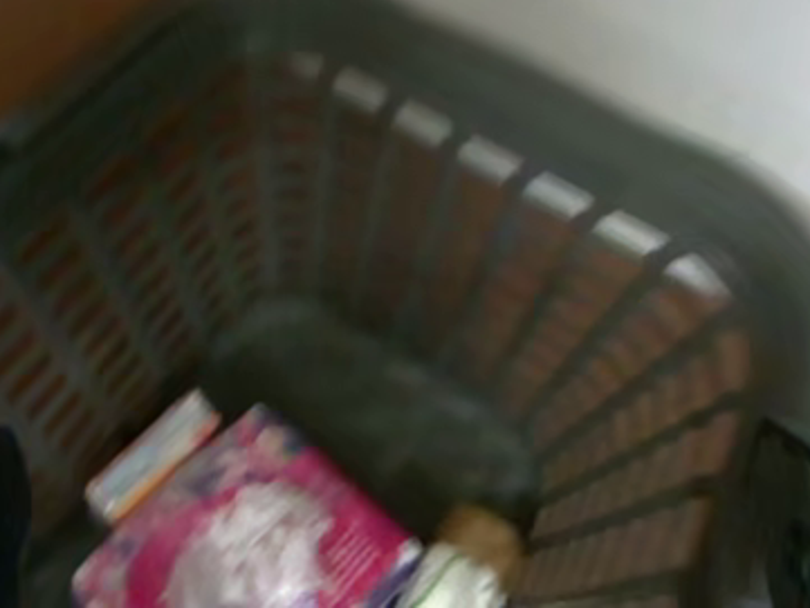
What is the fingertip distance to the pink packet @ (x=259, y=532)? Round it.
12 in
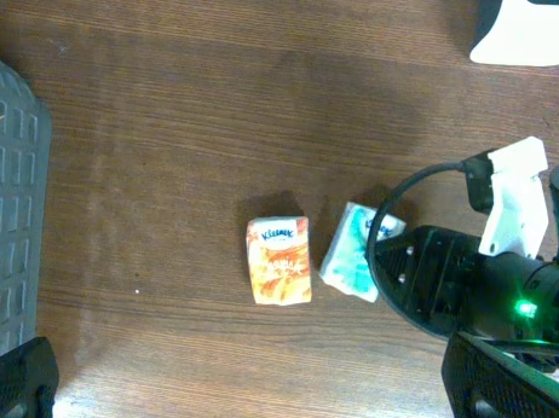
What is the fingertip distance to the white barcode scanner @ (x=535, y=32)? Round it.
14 in
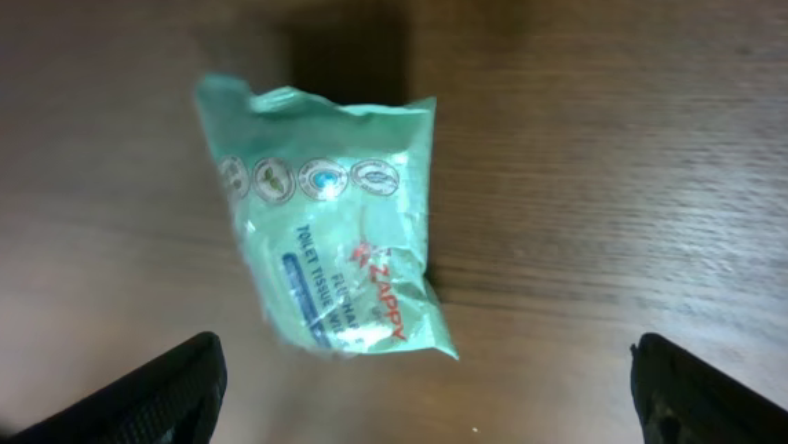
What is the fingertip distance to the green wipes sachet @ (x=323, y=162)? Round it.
2 in
